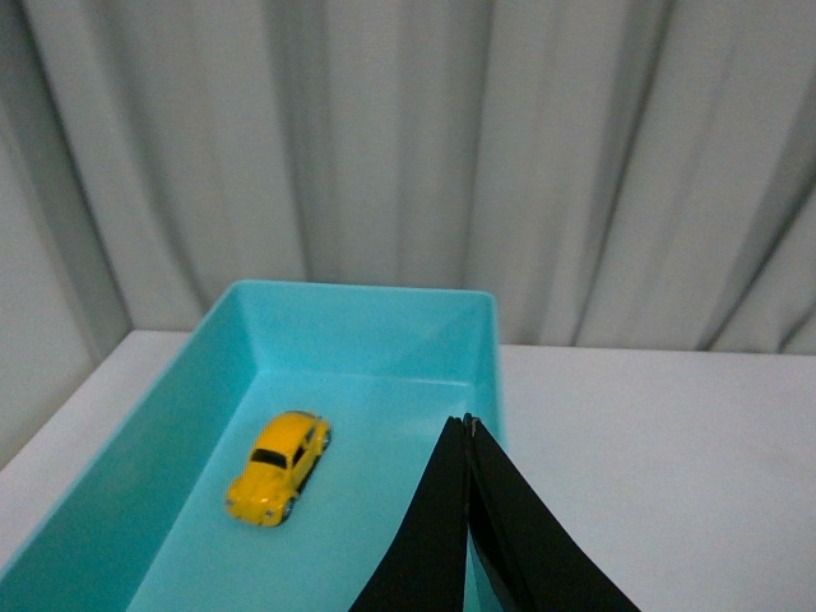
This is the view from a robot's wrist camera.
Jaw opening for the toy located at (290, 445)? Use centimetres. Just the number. 4.7
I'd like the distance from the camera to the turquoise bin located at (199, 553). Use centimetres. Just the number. 34.8
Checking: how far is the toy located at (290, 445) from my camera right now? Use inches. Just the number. 14.9
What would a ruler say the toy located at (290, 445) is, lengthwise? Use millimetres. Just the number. 93
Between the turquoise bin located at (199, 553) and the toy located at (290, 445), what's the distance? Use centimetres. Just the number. 9.3
